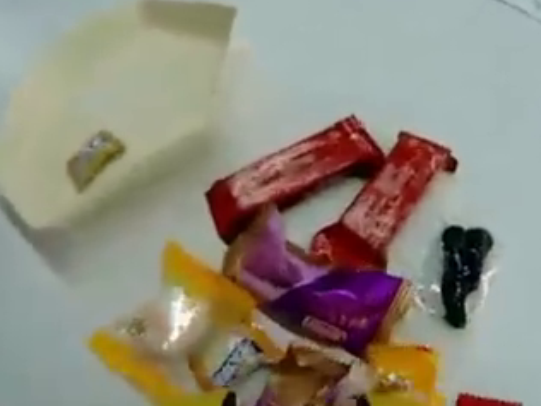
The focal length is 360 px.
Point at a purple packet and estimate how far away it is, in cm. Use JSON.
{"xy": [341, 307], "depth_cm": 14.8}
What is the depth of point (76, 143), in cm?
21.8
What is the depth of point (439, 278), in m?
0.166
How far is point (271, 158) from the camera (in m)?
0.187
